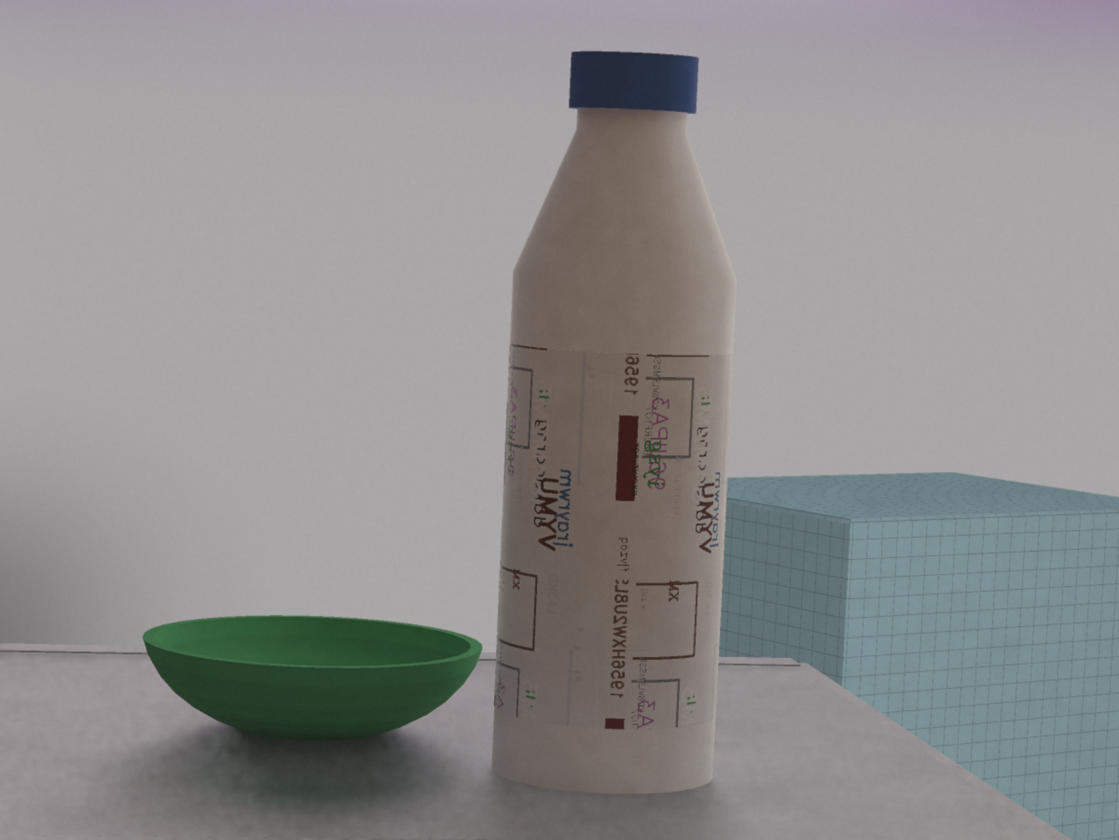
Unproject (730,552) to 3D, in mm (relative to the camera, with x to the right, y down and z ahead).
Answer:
(149, 115, 2635)

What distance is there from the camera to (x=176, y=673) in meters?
0.738

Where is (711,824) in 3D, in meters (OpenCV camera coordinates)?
(0.033, 0.089, 0.669)

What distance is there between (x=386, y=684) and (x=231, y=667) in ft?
0.122

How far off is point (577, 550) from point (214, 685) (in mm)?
100

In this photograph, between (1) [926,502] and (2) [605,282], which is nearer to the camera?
(2) [605,282]

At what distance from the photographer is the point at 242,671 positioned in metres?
0.725

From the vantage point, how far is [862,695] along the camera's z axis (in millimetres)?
2530

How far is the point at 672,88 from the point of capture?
0.700 metres

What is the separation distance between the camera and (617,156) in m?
0.698

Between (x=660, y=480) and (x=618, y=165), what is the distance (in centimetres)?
7.3

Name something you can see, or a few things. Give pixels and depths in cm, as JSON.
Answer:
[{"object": "bowl", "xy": [311, 689], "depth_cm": 72.4}]

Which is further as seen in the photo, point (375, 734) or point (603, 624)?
point (375, 734)

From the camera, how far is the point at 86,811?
654mm

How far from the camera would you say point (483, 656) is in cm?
88.9

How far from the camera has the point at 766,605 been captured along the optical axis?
2.595 meters

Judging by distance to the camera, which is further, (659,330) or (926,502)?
(926,502)

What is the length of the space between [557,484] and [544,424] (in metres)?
0.014
